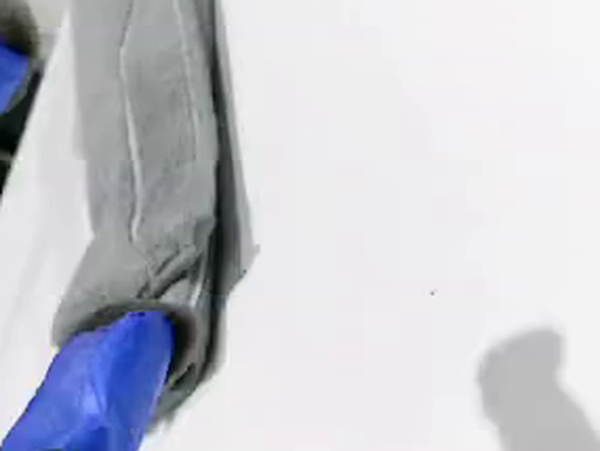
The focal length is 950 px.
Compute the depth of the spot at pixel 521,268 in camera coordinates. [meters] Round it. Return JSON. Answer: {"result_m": 0.16}
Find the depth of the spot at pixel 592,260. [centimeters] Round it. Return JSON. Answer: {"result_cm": 15}
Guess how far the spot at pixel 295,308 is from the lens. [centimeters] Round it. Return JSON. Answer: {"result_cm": 23}
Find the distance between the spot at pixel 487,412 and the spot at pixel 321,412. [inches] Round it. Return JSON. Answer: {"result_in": 2}
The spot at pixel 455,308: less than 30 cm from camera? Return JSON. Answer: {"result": true}
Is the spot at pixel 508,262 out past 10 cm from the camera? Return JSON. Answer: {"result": true}
